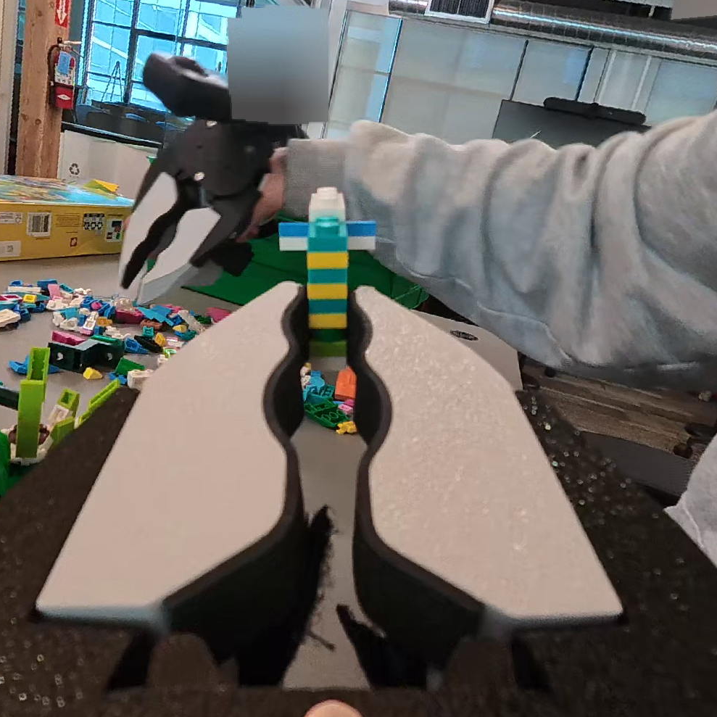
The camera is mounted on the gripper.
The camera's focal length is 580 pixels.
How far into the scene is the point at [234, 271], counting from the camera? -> 0.450m
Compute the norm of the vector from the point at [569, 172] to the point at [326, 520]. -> 0.304m
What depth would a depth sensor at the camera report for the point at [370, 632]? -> 0.217m
